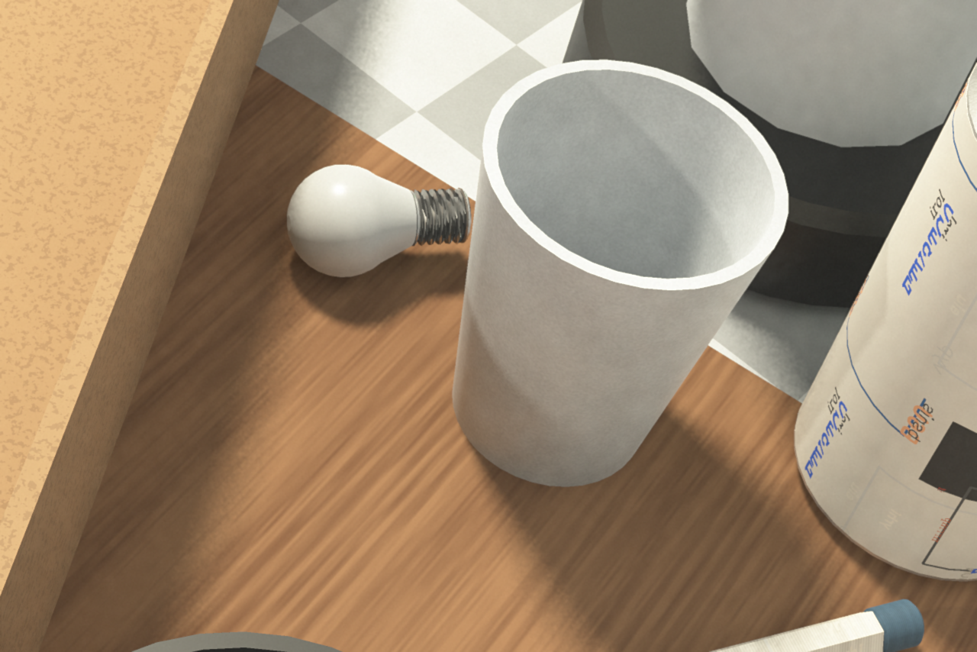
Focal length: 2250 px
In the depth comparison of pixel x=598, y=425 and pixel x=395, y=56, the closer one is pixel x=598, y=425.
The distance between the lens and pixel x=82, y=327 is 425 mm.
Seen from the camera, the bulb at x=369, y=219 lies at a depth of 530 mm.
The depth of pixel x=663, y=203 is 513 mm.
